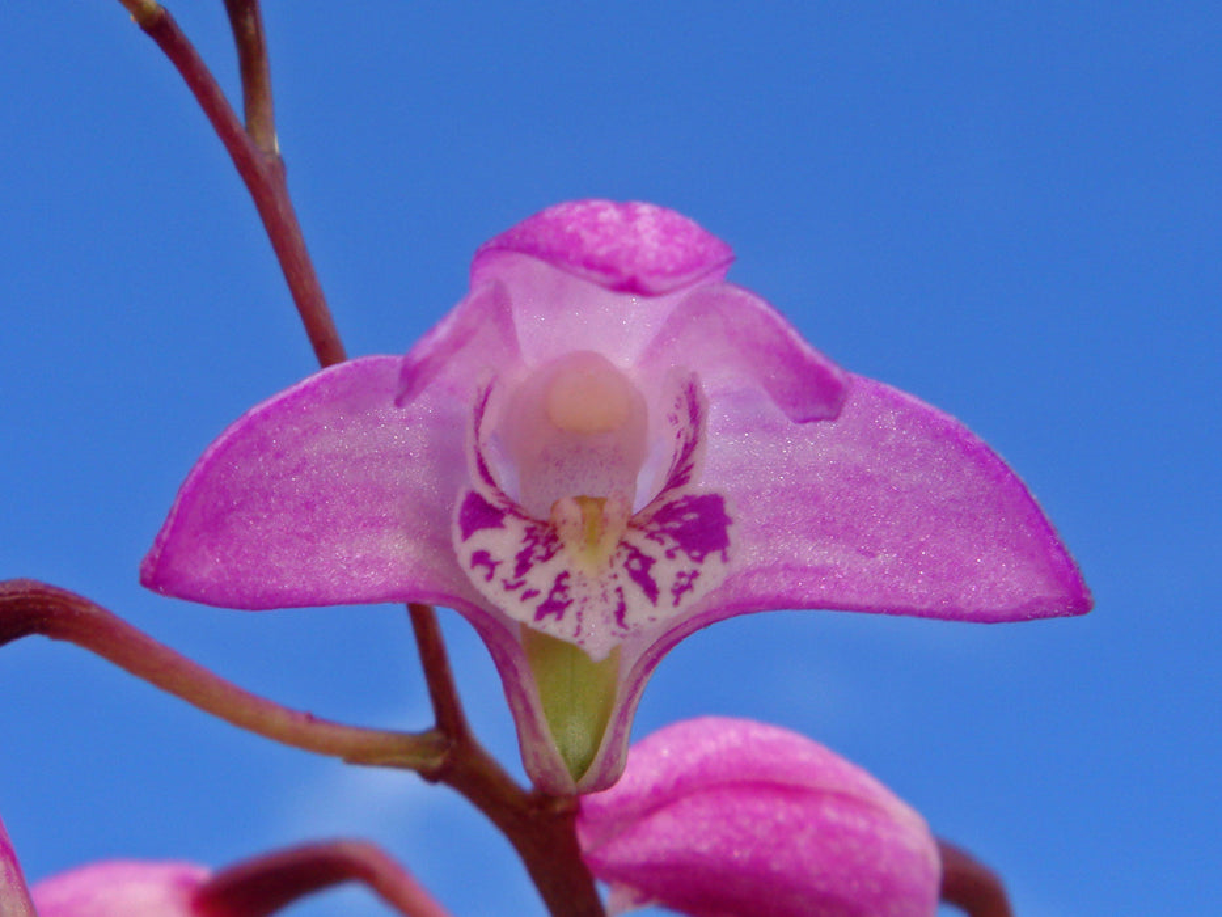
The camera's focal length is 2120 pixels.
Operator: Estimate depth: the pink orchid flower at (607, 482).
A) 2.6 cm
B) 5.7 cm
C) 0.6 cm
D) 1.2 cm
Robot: B)
